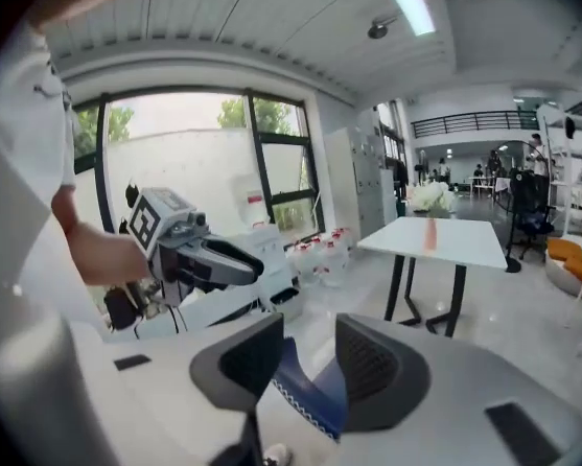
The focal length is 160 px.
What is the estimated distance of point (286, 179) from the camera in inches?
88.08

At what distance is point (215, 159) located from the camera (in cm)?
162.7

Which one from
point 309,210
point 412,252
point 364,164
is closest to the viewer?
point 412,252

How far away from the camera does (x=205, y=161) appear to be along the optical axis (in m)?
1.566

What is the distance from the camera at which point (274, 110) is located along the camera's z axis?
1978 mm

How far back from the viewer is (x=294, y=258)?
180.6 cm

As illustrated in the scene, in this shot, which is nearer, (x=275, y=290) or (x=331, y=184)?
(x=275, y=290)

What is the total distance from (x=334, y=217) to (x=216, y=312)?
2005 mm

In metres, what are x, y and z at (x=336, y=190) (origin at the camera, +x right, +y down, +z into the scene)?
(0.660, -0.620, 2.179)

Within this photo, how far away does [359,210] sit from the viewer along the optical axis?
6.566 feet

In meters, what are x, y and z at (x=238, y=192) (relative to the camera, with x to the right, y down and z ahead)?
(-0.445, -0.339, 1.300)

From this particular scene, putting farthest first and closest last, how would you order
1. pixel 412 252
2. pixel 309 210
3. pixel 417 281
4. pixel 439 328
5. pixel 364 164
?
pixel 309 210 > pixel 364 164 > pixel 417 281 > pixel 439 328 > pixel 412 252

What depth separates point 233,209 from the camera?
180.7 centimetres

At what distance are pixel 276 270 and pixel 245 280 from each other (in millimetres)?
1313

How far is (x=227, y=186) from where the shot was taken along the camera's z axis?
1738 mm

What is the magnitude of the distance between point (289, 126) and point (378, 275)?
2.465 m

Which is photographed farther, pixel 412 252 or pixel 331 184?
pixel 331 184

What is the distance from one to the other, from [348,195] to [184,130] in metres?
2.145

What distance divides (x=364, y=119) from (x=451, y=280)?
133.86 inches

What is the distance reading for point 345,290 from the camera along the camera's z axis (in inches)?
63.17

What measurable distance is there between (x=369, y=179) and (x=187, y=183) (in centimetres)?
233.6

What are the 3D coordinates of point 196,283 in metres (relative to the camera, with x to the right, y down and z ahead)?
(-0.139, 0.073, 0.211)

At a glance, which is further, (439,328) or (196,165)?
(196,165)
